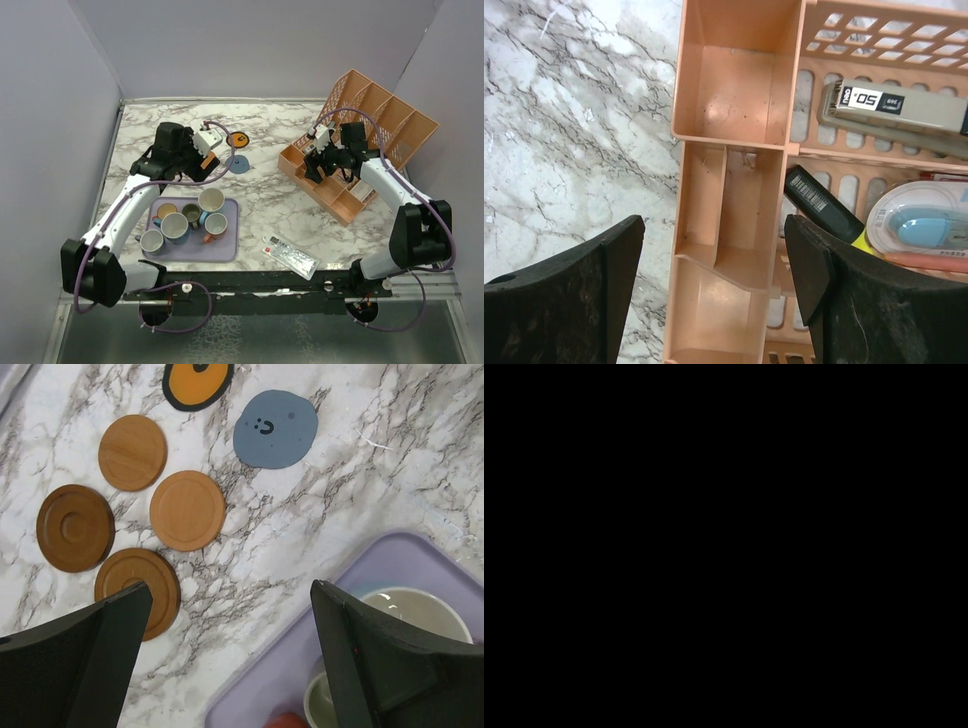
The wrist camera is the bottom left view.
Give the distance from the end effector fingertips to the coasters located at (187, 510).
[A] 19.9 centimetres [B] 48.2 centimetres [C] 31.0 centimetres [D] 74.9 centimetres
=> [A] 19.9 centimetres
